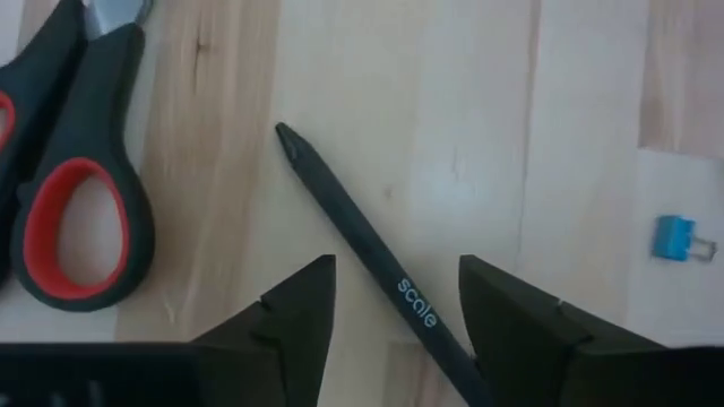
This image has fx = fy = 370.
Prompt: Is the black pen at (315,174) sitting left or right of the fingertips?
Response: left

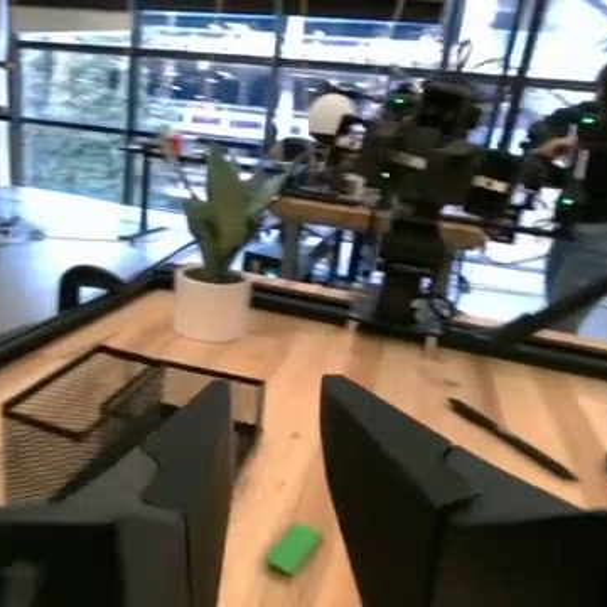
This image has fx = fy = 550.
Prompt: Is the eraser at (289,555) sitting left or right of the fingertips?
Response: right

